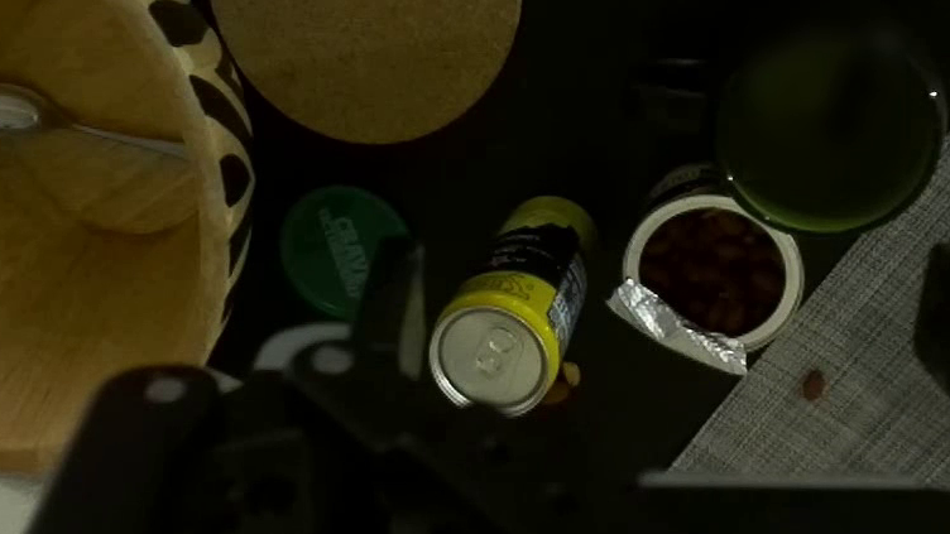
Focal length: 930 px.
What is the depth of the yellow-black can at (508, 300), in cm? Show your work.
Physical size ≈ 5.5 cm
Edges: (462, 284), (574, 324)
Apparent size = sqrt((574 - 462)^2 + (324 - 284)^2) = 119 px
Depth = focal length * physical size / apparent size = 930 * 5.5 / 119 = 43.0 cm
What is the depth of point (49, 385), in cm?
50.8
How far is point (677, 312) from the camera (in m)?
0.467
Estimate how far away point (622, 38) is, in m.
0.491
